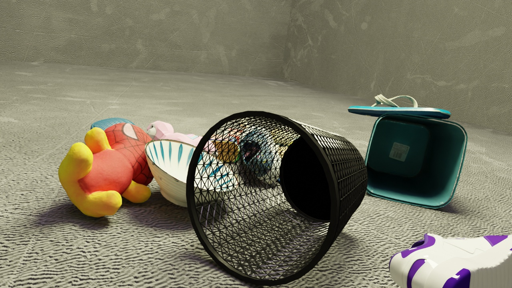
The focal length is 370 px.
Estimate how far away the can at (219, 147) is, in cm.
92.3
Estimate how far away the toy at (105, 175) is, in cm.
63.6
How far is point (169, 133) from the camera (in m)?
0.80
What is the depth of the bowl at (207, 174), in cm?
65.5
